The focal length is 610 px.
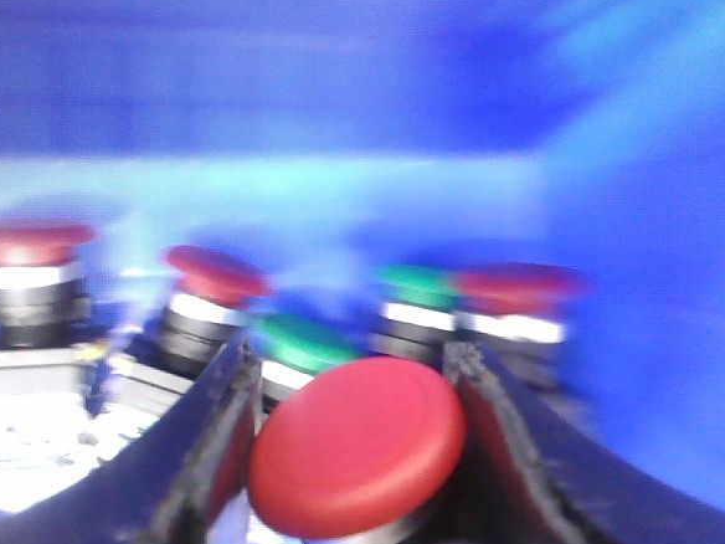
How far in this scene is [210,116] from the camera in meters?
0.23

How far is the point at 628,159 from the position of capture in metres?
0.18

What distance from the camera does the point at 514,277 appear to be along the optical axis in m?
0.21

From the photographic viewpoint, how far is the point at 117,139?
22.1 cm

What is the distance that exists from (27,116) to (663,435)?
0.752 feet

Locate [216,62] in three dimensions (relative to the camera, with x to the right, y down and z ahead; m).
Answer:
(-0.054, -0.077, 0.223)

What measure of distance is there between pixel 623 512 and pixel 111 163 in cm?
20.8

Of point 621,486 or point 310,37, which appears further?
point 310,37

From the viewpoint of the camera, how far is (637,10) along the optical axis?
165mm

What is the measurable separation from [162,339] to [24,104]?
0.10 m

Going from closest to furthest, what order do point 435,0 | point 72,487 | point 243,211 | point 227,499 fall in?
point 72,487 → point 227,499 → point 435,0 → point 243,211

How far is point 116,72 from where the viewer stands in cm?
21.5

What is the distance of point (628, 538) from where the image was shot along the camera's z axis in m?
0.06

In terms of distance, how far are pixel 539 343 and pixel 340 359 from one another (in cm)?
6.9

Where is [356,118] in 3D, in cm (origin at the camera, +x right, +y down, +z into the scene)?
(-0.2, -6.0, 23.9)

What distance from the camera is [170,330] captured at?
21.2 cm

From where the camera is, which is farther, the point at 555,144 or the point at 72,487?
the point at 555,144

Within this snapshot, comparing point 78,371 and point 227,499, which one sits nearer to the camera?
point 227,499

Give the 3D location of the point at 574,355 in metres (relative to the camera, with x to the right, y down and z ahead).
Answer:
(0.073, 0.029, 0.215)

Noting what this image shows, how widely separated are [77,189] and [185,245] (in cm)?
4.3

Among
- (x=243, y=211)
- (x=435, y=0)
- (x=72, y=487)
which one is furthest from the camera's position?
(x=243, y=211)

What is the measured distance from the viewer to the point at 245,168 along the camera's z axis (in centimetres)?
23.2

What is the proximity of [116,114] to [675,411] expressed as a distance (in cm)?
20.5
